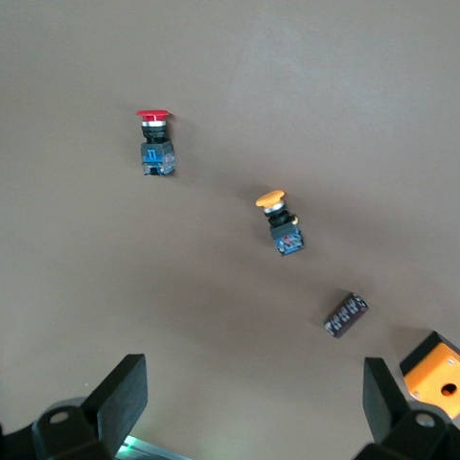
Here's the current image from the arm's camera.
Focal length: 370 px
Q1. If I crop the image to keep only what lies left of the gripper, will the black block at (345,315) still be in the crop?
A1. No

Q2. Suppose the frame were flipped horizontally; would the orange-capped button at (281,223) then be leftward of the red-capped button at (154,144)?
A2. Yes

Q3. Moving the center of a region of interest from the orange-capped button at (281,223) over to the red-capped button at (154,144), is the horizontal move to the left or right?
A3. Left

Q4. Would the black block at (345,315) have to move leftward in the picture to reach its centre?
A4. Yes

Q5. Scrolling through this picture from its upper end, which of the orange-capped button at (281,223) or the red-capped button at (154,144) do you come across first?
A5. The red-capped button

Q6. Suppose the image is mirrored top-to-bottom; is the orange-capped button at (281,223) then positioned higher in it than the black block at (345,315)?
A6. No

